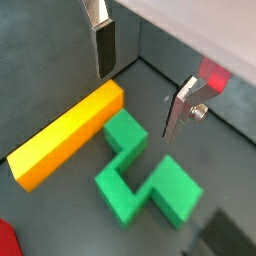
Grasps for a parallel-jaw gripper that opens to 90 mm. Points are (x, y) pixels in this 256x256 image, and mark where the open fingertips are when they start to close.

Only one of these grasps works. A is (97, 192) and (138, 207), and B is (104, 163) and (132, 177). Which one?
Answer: B

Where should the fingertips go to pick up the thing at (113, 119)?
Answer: [[103, 215], [129, 184]]

